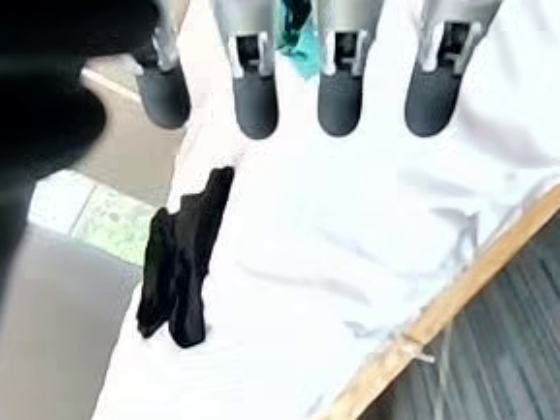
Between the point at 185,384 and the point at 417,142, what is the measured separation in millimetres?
497

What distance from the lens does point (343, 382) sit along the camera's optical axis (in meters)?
0.869

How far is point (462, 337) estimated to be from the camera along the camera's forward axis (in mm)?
1220

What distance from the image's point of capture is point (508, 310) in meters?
1.134

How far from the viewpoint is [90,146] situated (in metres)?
0.063

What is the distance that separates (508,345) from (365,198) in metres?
0.566

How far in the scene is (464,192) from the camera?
2.197 ft

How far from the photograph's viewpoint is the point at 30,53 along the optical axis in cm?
5.5

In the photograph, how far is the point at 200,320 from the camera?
0.838 metres

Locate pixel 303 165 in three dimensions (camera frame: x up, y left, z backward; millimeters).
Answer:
(52, -27, -708)

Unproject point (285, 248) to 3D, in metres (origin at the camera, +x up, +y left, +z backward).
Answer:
(-0.048, -0.007, -0.756)

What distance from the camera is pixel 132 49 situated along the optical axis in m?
0.066

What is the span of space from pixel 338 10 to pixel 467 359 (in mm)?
1132

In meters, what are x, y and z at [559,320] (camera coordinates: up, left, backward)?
(-0.183, -0.461, -1.019)

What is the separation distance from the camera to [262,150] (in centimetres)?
77.1

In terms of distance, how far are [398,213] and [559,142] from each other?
0.589 ft

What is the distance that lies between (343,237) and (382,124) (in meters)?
0.153
